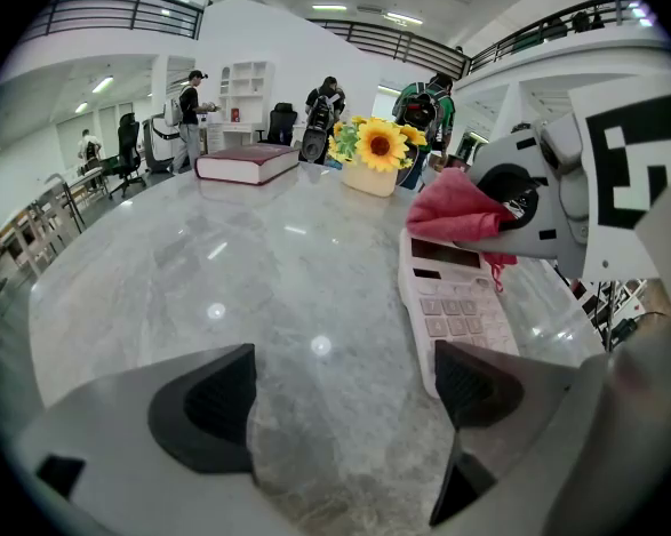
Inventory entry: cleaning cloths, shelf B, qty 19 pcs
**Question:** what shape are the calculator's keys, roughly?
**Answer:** Rounded rectangles

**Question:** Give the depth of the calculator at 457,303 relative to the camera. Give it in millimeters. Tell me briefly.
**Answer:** 129 mm or so.

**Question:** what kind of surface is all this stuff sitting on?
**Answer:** A glossy grey marble-look tabletop

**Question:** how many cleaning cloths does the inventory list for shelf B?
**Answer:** It lists 19 pcs.

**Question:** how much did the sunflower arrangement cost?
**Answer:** Can't tell the price from a photo.

